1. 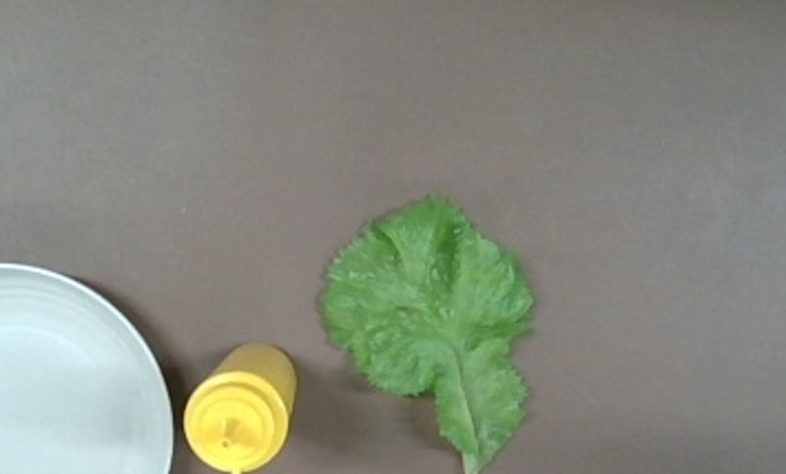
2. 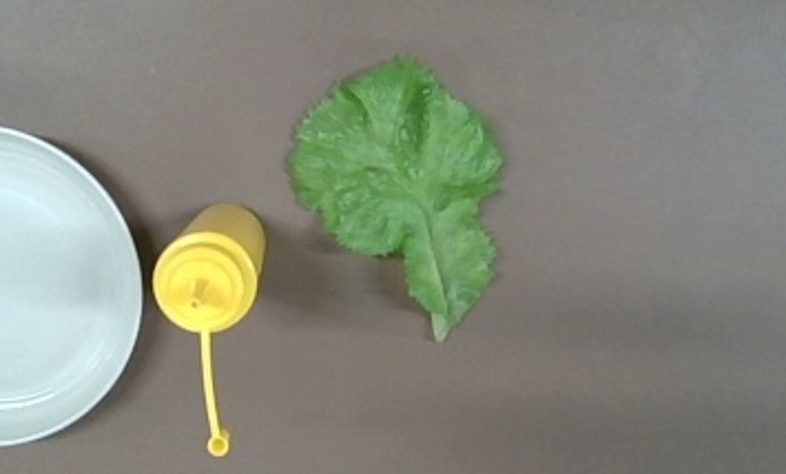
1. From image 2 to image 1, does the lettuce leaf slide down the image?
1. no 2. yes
2. yes
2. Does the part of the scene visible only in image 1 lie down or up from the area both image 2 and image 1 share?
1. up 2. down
1. up
